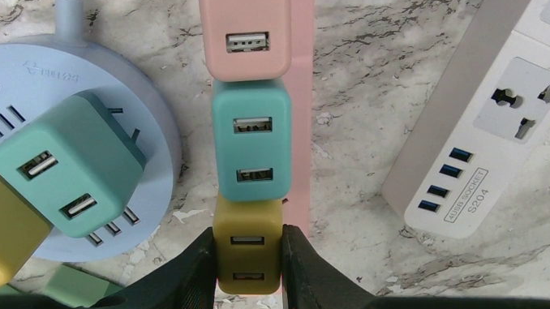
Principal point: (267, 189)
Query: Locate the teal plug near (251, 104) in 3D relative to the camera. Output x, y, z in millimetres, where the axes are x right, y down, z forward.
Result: (-5, -26, 109)
